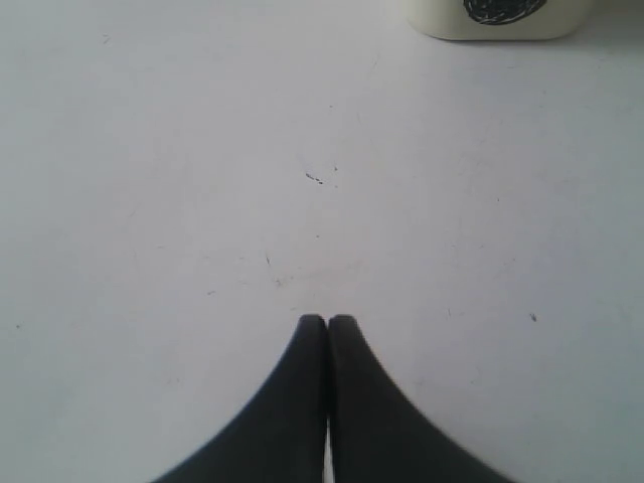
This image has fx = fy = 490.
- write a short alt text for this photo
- dark gripper fingers over a mostly bare, marked-up pale surface.
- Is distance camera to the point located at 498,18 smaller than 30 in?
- Yes
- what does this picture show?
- a scuffed whitish surface seen from a gripper camera, with dark pointed gripper fingers at the bottom and part of a cream-coloured object with a dark patch at the top right.
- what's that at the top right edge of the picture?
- a cream object with a dark rounded patch, partly cut off
